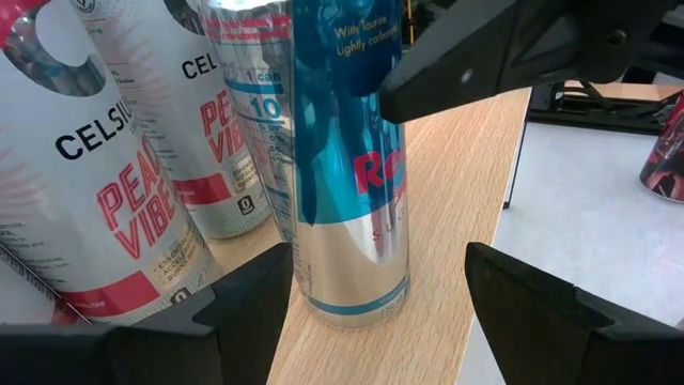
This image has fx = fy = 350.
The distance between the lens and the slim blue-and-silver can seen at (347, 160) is ten centimetres.
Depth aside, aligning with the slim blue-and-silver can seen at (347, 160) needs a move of one centimetre to the left and three centimetres up.
